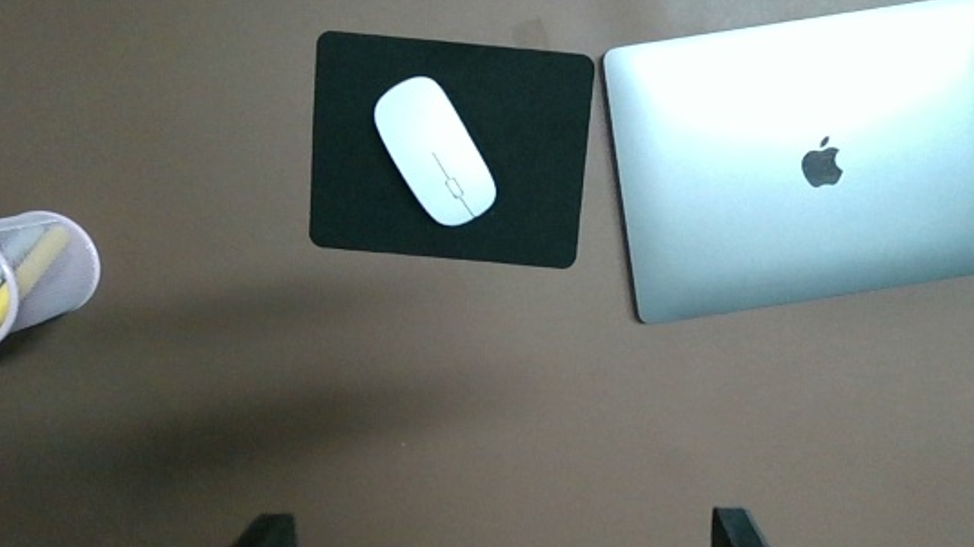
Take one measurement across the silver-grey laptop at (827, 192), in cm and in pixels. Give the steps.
Actual size ~ 20.8 cm
Edges: (802, 21), (843, 293)
Size in pixels = sqrt((843 - 802)**2 + (293 - 21)**2) = 275 px
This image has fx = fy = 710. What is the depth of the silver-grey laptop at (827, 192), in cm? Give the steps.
Distance = focal length * actual size / size in pixels = 710 * 20.8 / 275 = 53.7 cm
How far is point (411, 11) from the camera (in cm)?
51.4
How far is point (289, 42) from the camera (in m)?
0.517
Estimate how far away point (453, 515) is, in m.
0.581
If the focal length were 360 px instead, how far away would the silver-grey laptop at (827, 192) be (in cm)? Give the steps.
Distance = focal length * actual size / size in pixels = 360 * 20.8 / 275 = 27.2 cm
